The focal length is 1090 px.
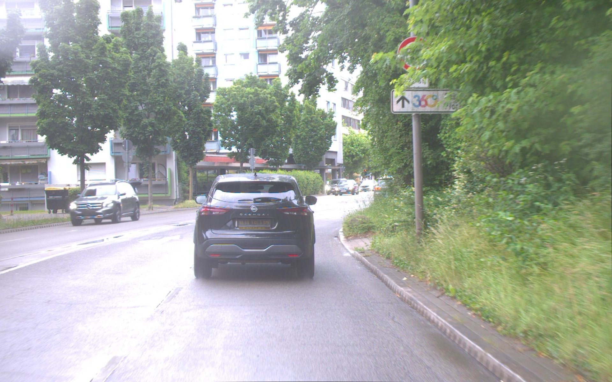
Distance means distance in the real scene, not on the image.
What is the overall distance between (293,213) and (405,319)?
362cm

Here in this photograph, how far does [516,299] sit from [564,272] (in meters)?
0.57

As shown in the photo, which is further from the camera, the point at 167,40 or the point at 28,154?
the point at 28,154

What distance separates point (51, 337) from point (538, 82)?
22.4ft

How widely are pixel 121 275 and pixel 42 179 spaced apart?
57437mm

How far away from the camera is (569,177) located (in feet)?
44.7

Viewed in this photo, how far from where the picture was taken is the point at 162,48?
6195 centimetres

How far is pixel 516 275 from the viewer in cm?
1122

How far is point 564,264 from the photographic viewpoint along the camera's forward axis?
10375 millimetres

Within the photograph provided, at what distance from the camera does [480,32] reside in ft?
51.9

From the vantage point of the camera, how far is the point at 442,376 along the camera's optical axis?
8823 millimetres

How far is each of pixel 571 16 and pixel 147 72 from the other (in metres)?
48.9

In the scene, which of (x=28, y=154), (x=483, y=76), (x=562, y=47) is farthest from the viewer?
(x=28, y=154)

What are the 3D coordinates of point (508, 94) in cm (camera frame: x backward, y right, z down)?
(-1404, 263, -119)

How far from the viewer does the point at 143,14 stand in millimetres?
74242

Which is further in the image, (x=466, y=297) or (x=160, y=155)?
(x=160, y=155)

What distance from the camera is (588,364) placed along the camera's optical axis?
7.62 meters

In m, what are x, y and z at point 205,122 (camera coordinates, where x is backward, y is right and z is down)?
(-68.96, -6.24, -4.07)

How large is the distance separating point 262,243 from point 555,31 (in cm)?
495

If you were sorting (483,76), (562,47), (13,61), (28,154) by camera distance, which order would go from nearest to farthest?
(562,47)
(483,76)
(13,61)
(28,154)

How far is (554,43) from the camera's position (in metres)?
13.6

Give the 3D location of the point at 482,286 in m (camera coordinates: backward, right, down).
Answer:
(-11.99, 1.96, 1.08)

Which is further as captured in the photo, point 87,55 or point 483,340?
point 87,55
